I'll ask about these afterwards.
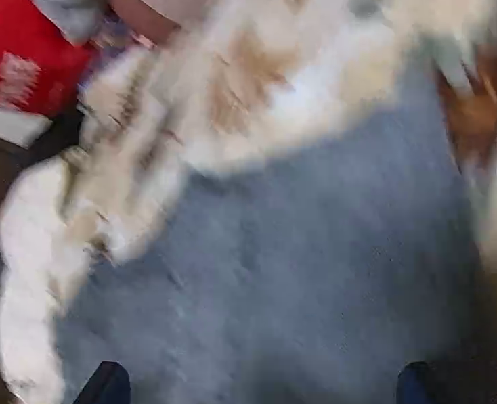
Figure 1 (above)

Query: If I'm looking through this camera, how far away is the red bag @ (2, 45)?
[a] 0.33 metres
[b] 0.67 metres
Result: [b]
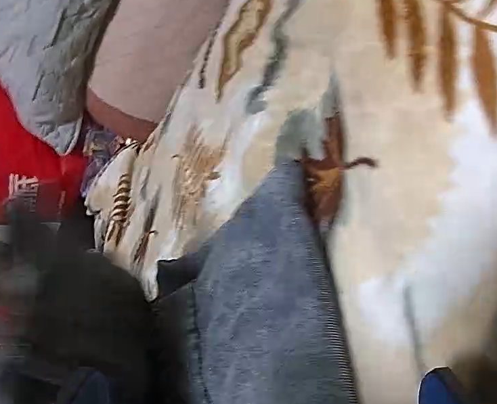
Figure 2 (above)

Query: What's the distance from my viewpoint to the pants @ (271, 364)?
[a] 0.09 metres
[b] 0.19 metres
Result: [b]
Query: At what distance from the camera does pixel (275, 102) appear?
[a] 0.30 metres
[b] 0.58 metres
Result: [a]
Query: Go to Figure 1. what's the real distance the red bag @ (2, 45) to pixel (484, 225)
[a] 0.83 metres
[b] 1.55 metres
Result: [a]
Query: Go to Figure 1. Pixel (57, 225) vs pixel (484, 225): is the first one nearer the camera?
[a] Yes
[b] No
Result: [b]
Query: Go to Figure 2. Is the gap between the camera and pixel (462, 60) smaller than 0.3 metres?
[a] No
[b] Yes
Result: [b]
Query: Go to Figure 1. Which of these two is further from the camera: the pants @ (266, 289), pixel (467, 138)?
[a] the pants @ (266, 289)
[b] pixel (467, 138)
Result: [a]
